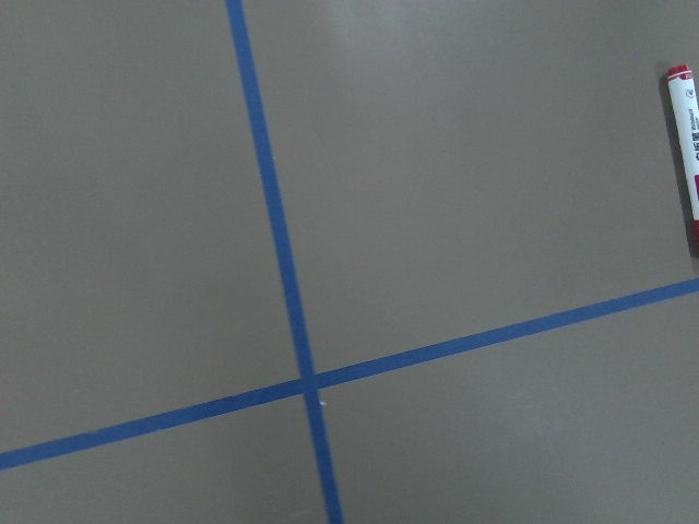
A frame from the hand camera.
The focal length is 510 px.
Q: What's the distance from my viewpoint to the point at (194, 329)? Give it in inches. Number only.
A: 12.7
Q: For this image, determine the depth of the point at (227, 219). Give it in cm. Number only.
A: 32.6
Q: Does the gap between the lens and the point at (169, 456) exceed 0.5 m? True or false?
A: false
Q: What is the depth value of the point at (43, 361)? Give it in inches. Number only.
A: 12.2
